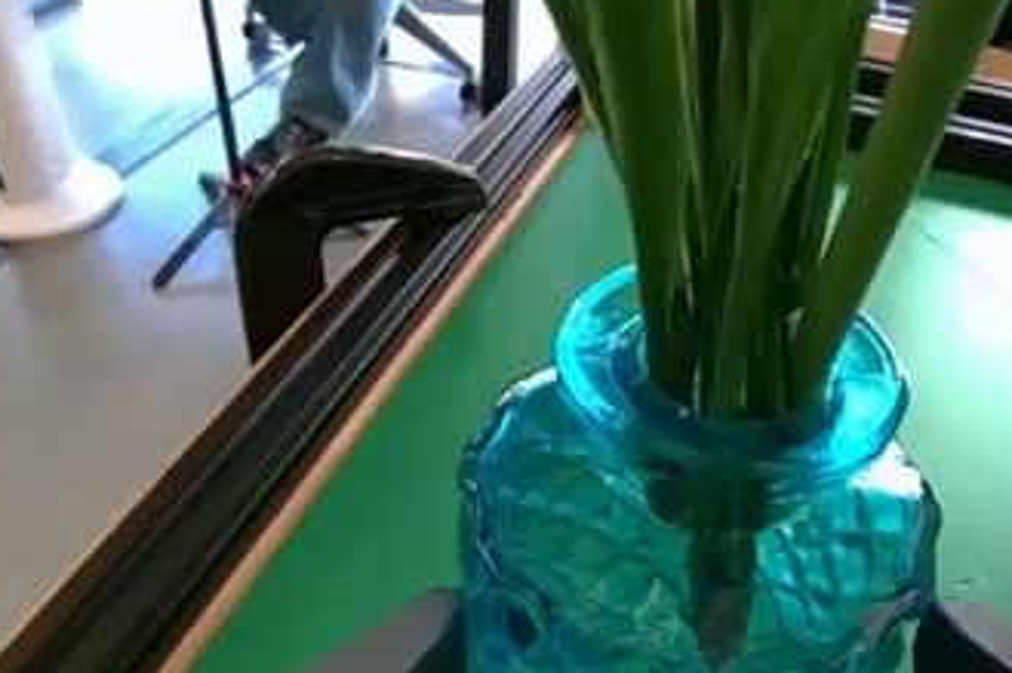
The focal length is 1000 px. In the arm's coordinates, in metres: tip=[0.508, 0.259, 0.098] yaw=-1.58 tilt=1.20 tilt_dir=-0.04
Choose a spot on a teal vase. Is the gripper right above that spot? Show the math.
Teal vase: pixel (699, 551)
Going straight down, the gripper lands at: (701, 624)
Error right in the picture ≈ -0.002 m
Error up in the picture ≈ -0.003 m
Picture right, in the arm's axes = (cos(yaw), sin(yaw)) = (cos(-1.58), sin(-1.58)) = (-0.009, -1.000)
Picture up, in the arm's axes = (-sin(yaw), cos(yaw)) = (1.000, -0.009)
Move = error right · picture right + error up · picture up = -0.002 · (-0.009, -1.000) + (-0.003) · (1.000, -0.009) = (-0.003, 0.002) m
New position = tip + move = (0.508, 0.259) + (-0.003, 0.002) = (0.505, 0.261) m
Distance to move = √((-0.003)² + 0.002²) = 0.004 m
Lined up (within 0.02 m)? 0.004 < 0.02, so yes
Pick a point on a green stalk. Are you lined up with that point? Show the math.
Green stalk: pixel (964, 23)
Going straight down, the gripper lands at: (701, 624)
Error right in the picture ≈ 0.011 m
Error up in the picture ≈ 0.003 m
Picture right, in the arm's axes = (cos(yaw), sin(yaw)) = (cos(-1.58), sin(-1.58)) = (-0.009, -1.000)
Picture up, in the arm's axes = (-sin(yaw), cos(yaw)) = (1.000, -0.009)
Move = error right · picture right + error up · picture up = 0.011 · (-0.009, -1.000) + 0.003 · (1.000, -0.009) = (0.003, -0.011) m
New position = tip + move = (0.508, 0.259) + (0.003, -0.011) = (0.511, 0.248) m
Distance to move = √(0.003² + (-0.011)²) = 0.011 m
Lined up (within 0.02 m)? 0.011 < 0.02, so yes
